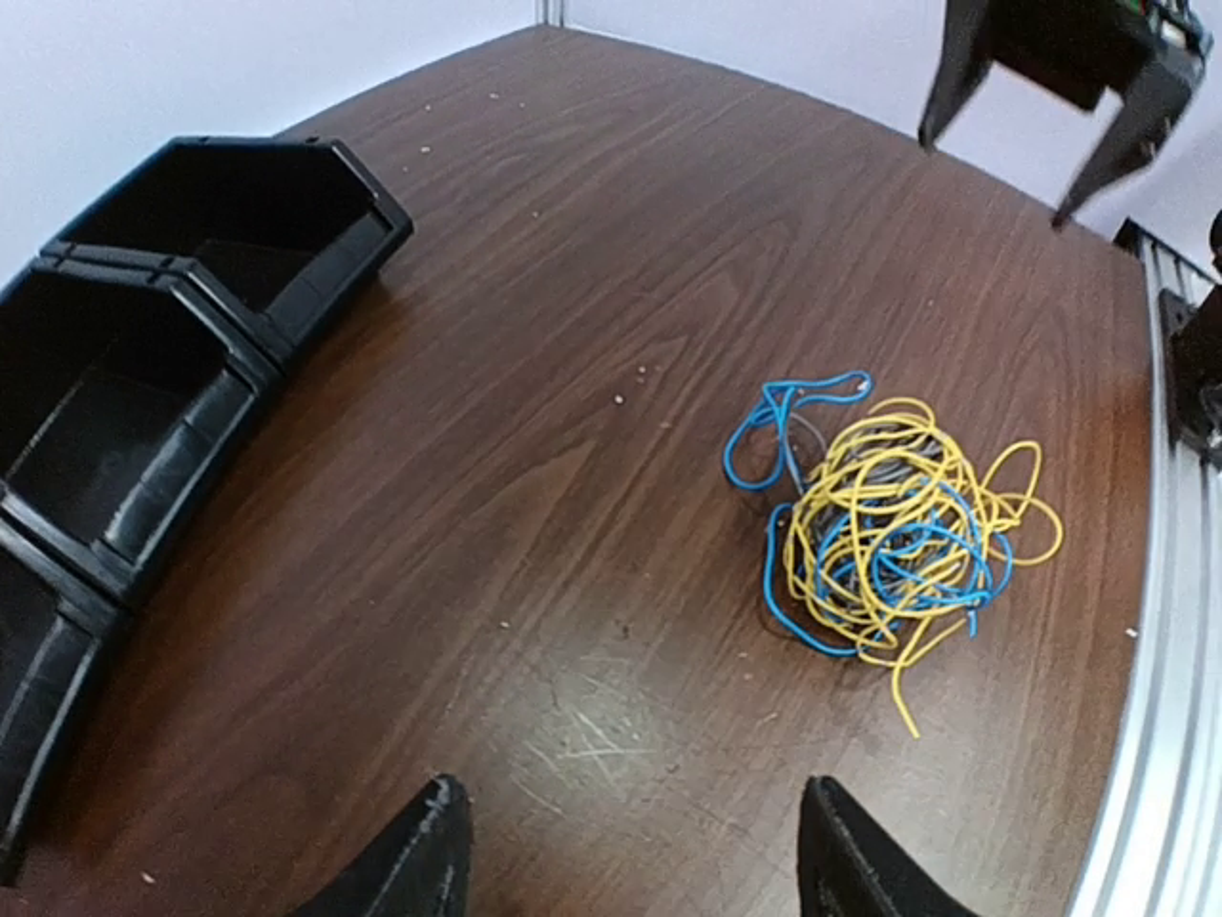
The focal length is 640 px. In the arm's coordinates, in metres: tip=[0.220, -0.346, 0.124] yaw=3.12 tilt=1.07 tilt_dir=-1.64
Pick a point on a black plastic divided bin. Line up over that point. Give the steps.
Black plastic divided bin: pixel (134, 386)
Where the gripper would land: (605, 854)
Offset right in the picture ≈ -0.264 m
Offset up in the picture ≈ 0.192 m
Picture right, in the arm's axes = (cos(yaw), sin(yaw)) = (cos(3.12), sin(3.12)) = (-1.000, 0.022)
Picture up, in the arm's axes = (-sin(yaw), cos(yaw)) = (-0.022, -1.000)
Move = offset right × picture right + offset up × picture up = -0.264 × (-1.000, 0.022) + 0.192 × (-0.022, -1.000) = (0.260, -0.198) m
New position = tip + move = (0.220, -0.346) + (0.260, -0.198) = (0.480, -0.544) m
Distance to move = √(0.260² + (-0.198)²) = 0.327 m
Lined up before moving (within 0.02 m)? 0.327 ≥ 0.02, so no
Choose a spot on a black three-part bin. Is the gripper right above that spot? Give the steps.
Black three-part bin: pixel (167, 314)
Where the gripper would land: (605, 854)
Offset right in the picture ≈ -0.200 m
Offset up in the picture ≈ 0.178 m
Picture right, in the arm's axes = (cos(yaw), sin(yaw)) = (cos(3.12), sin(3.12)) = (-1.000, 0.022)
Picture up, in the arm's axes = (-sin(yaw), cos(yaw)) = (-0.022, -1.000)
Move = offset right × picture right + offset up × picture up = -0.200 × (-1.000, 0.022) + 0.178 × (-0.022, -1.000) = (0.196, -0.182) m
New position = tip + move = (0.220, -0.346) + (0.196, -0.182) = (0.416, -0.528) m
Distance to move = √(0.196² + (-0.182)²) = 0.267 m
Lined up (within 0.02 m)? 0.267 ≥ 0.02, so no
